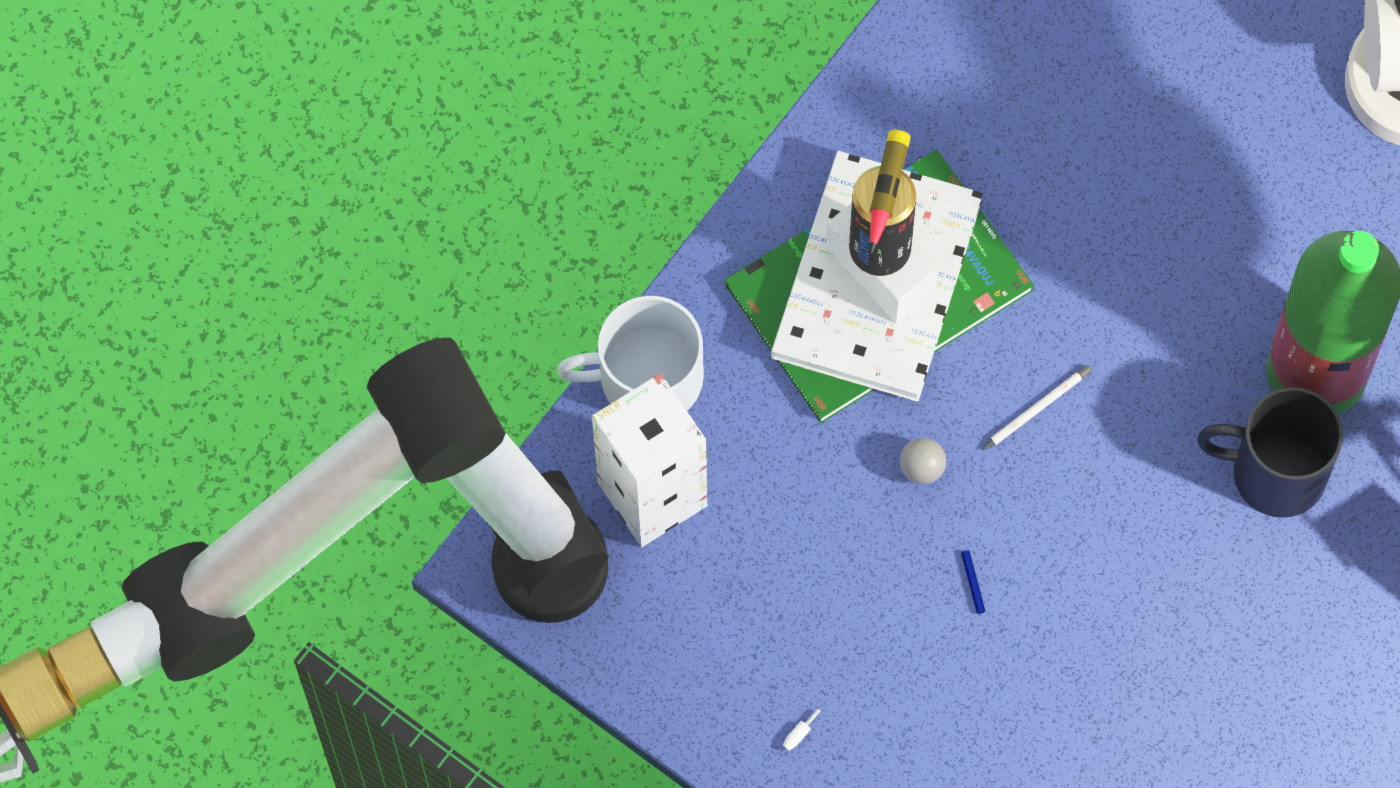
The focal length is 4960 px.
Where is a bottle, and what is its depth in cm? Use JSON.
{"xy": [1335, 317], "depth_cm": 404.4}
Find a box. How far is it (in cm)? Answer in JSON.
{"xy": [650, 459], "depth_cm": 406.5}
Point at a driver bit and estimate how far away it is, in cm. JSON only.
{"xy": [973, 582], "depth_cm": 422.3}
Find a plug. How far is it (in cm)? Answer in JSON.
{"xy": [799, 732], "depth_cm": 418.0}
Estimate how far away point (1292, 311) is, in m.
4.102
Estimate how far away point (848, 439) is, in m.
4.271
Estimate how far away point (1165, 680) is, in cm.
420.2
